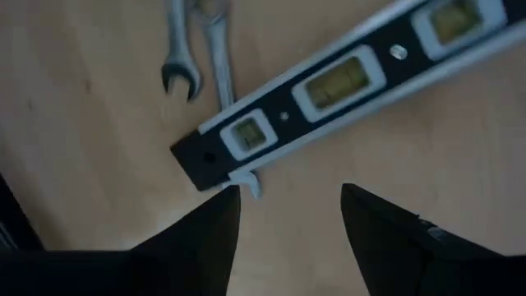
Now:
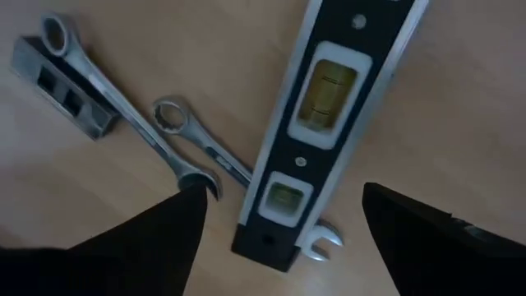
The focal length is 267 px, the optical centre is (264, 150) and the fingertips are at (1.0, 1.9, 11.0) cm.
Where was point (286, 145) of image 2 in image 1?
[283, 98]
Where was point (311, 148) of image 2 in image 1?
[299, 112]
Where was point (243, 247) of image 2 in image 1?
[181, 153]
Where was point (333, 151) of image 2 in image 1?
[311, 125]
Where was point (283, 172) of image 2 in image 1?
[265, 114]
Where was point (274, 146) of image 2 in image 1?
[273, 92]
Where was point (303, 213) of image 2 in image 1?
[254, 154]
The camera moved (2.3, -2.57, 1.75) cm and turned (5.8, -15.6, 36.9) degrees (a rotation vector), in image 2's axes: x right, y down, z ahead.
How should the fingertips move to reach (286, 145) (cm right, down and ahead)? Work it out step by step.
Match in image 1: (283, 98)
Lens distortion: small
Corrected for the turn = (283, 98) rotated by (-5.8, 15.6, -36.9) degrees = (325, 98)
Shift in y = 98 - 145 = -47 px
Pixels from centre = 98 - 150 = -52 px
Depth = (focal length * move down - pixels from centre * move ahead) / shift = (267 * (-2.57) - (-52) * 1.75) / (-47) = (-686.19 - (-91)) / (-47) = -595.19 / (-47) = 12.7 cm
Right of the camera = (x - centre x) * depth / focal length = (286 - 264) * 12.7 / 267 = 1.0 cm
Down from the camera = (y - centre y) * depth / focal length = (145 - 150) * 12.7 / 267 = -0.2 cm
Offset = (right, down, depth) - fingertips = (1.0, -0.2, 12.7) - (1.0, 1.9, 11.0) = (0.0, -2.1, 1.7) cm
Between the fingers? no
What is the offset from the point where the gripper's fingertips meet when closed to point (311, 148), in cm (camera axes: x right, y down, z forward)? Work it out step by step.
Match in image 1: (299, 112)
Lens distortion: small
Corrected for the turn = (299, 112) rotated by (-5.8, 15.6, -36.9) degrees = (348, 99)
Shift in y = 99 - 148 = -49 px
Pixels from centre = 99 - 150 = -51 px
Depth = (focal length * move down - pixels from centre * move ahead) / shift = (267 * (-2.57) - (-51) * 1.75) / (-49) = (-686.19 - (-89.25)) / (-49) = -596.94 / (-49) = 12.2 cm
Right of the camera = (x - centre x) * depth / focal length = (311 - 264) * 12.2 / 267 = 2.1 cm
Down from the camera = (y - centre y) * depth / focal length = (148 - 150) * 12.2 / 267 = -0.1 cm
Offset = (right, down, depth) - fingertips = (2.1, -0.1, 12.2) - (1.0, 1.9, 11.0) = (1.1, -2.0, 1.2) cm
Between the fingers? no
